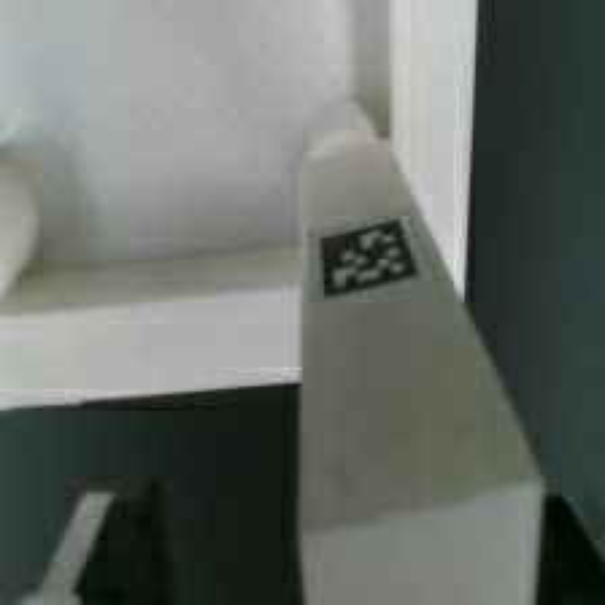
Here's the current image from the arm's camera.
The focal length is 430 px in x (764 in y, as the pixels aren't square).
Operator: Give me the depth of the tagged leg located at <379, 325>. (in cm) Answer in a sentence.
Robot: The z-distance from the camera to the tagged leg located at <379, 325> is 8.5 centimeters.
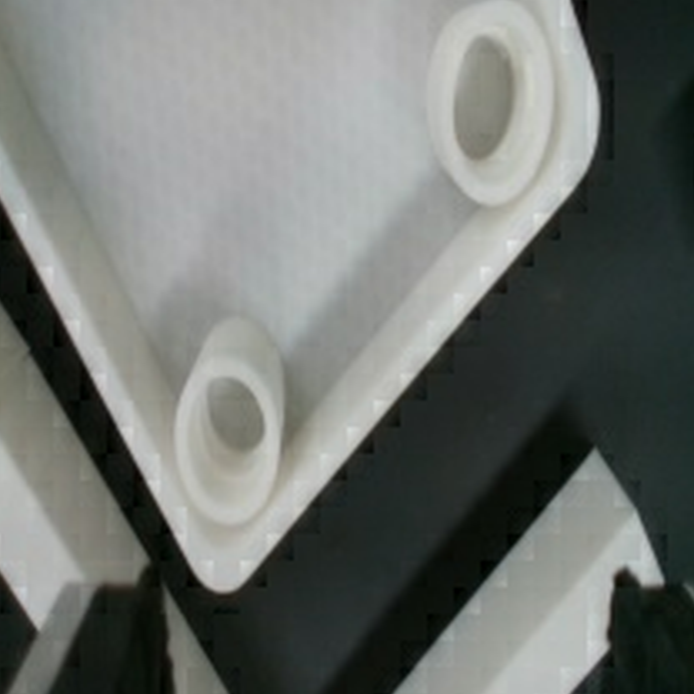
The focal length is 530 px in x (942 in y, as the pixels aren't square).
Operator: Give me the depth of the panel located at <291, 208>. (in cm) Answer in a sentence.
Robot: The z-distance from the camera to the panel located at <291, 208> is 18.5 centimeters.
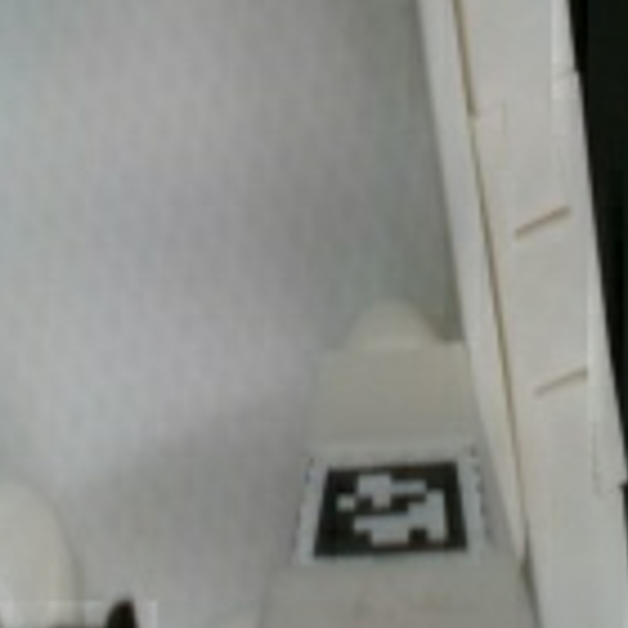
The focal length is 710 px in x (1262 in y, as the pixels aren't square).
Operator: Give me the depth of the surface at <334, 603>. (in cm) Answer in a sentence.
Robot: The z-distance from the camera to the surface at <334, 603> is 7.0 centimeters.
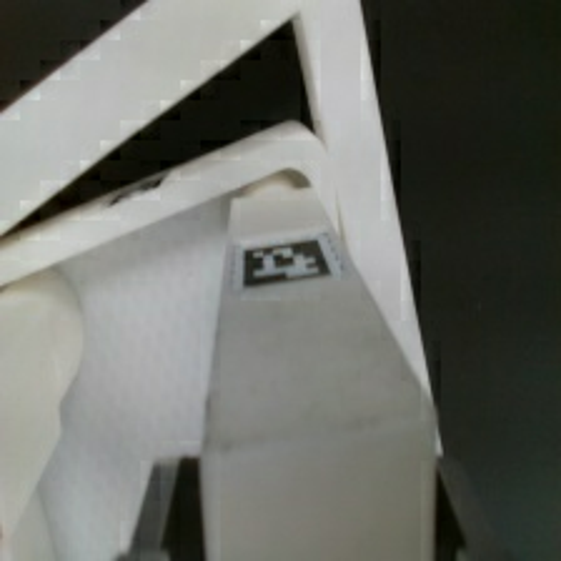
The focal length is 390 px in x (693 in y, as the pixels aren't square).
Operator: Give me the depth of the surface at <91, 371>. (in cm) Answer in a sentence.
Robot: The z-distance from the camera to the surface at <91, 371> is 18.0 centimeters.
